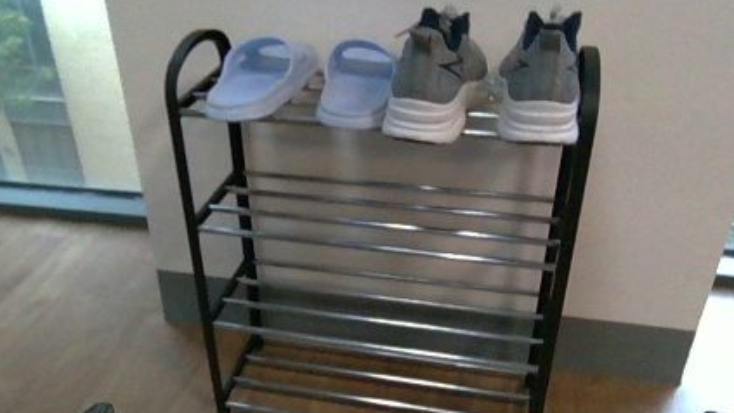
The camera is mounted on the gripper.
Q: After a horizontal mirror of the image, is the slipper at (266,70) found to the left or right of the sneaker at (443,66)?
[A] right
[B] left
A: [A]
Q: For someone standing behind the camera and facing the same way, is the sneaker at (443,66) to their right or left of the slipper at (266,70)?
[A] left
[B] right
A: [B]
